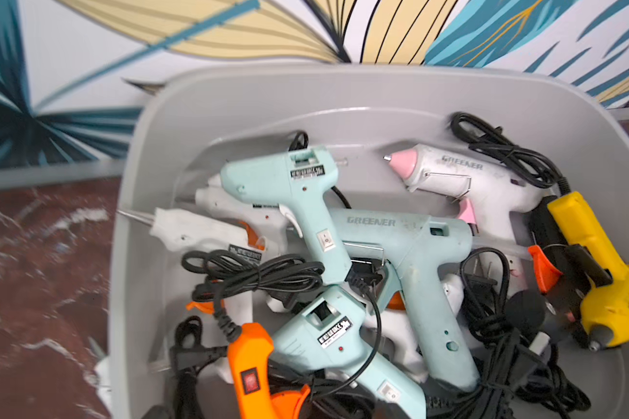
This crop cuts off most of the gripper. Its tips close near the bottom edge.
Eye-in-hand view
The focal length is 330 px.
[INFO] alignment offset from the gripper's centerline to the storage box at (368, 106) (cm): right by 10, then up by 4
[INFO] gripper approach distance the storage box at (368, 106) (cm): 30
